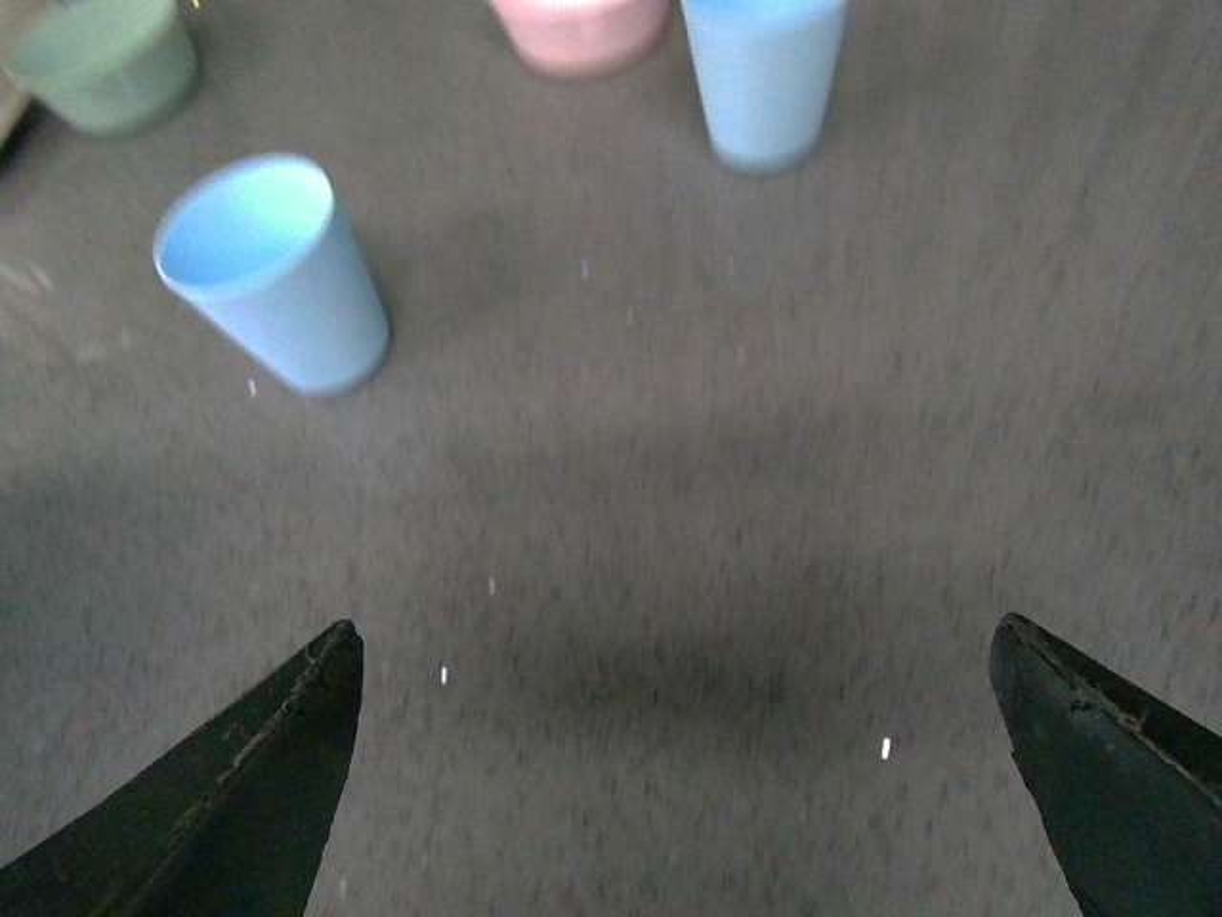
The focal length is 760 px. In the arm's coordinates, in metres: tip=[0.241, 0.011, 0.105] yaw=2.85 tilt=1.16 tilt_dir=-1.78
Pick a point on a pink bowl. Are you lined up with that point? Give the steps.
Pink bowl: at (562, 37)
Where the gripper would land if it went straight down: (732, 852)
Offset right in the picture ~ -0.060 m
Offset up in the picture ~ 0.414 m
Picture right, in the arm's axes = (cos(yaw), sin(yaw)) = (cos(2.85), sin(2.85)) = (-0.958, 0.287)
Picture up, in the arm's axes = (-sin(yaw), cos(yaw)) = (-0.287, -0.958)
Move = offset right * picture right + offset up * picture up = -0.060 * (-0.958, 0.287) + 0.414 * (-0.287, -0.958) = (-0.061, -0.414) m
Target = tip + move = (0.241, 0.011) + (-0.061, -0.414) = (0.180, -0.403) m
Length of the move = sqrt((-0.061)**2 + (-0.414)**2) = 0.418 m
Lined up (within 0.02 m)? 0.418 >= 0.02, so no
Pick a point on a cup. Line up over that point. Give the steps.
Cup: at (256, 247)
Where the gripper would land if it went straight down: (732, 852)
Offset right in the picture ~ -0.194 m
Offset up in the picture ~ 0.244 m
Picture right, in the arm's axes = (cos(yaw), sin(yaw)) = (cos(2.85), sin(2.85)) = (-0.958, 0.287)
Picture up, in the arm's axes = (-sin(yaw), cos(yaw)) = (-0.287, -0.958)
Move = offset right * picture right + offset up * picture up = -0.194 * (-0.958, 0.287) + 0.244 * (-0.287, -0.958) = (0.116, -0.289) m
Target = tip + move = (0.241, 0.011) + (0.116, -0.289) = (0.357, -0.278) m
Length of the move = sqrt(0.116**2 + (-0.289)**2) = 0.311 m
Lined up before the move (within 0.02 m)? 0.311 >= 0.02, so no
